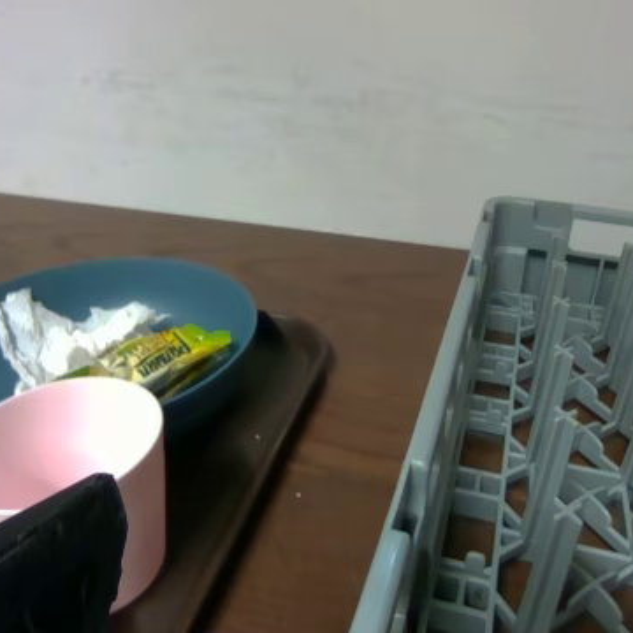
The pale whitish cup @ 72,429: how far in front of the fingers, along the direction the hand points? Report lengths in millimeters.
132 millimeters ahead.
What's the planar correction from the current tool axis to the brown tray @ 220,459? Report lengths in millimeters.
It's 102 millimeters left and 143 millimeters down in the gripper's frame.
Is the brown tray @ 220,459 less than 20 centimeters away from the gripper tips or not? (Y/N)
N
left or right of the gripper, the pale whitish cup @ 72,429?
That's left.
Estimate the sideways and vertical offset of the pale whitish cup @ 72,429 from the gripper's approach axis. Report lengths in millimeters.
Move 142 millimeters left and 78 millimeters down.
